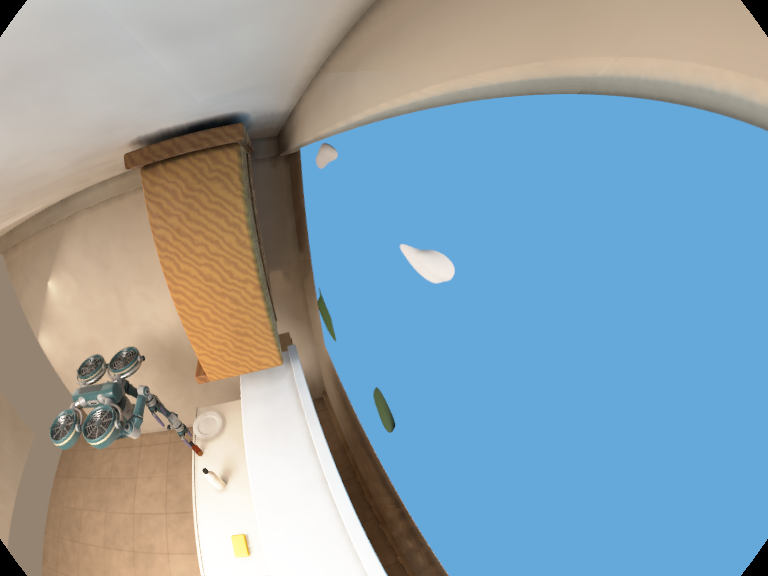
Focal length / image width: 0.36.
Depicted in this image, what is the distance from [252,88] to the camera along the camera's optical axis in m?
0.485

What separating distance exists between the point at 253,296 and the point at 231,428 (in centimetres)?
124.3

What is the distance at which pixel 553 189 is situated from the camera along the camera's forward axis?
0.150 m

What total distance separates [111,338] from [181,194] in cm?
219.0

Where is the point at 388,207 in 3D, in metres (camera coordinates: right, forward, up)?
(0.006, 0.387, 0.116)

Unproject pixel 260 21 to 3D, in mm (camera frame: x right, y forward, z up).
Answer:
(-153, 202, 329)

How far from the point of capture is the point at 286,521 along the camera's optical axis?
659mm

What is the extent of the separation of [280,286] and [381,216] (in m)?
2.034

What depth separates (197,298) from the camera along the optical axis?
92.7 centimetres

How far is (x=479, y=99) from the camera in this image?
0.178m

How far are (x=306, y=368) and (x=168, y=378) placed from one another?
1498 mm

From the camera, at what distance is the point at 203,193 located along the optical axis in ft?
2.590

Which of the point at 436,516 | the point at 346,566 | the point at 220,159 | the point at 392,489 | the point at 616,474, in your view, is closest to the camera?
the point at 616,474

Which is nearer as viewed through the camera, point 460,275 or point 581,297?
point 581,297

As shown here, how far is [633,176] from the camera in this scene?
0.316ft

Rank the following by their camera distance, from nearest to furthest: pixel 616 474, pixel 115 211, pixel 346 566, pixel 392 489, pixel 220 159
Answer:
pixel 616 474
pixel 346 566
pixel 220 159
pixel 392 489
pixel 115 211

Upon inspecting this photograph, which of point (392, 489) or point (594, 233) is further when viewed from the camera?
point (392, 489)

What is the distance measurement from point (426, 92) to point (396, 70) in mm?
58

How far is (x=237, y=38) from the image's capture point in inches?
9.04

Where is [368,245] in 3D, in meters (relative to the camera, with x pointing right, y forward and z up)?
(-0.028, 0.499, 0.077)

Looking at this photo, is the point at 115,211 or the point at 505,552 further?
the point at 115,211

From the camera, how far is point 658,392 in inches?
3.79

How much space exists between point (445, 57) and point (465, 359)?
0.942ft
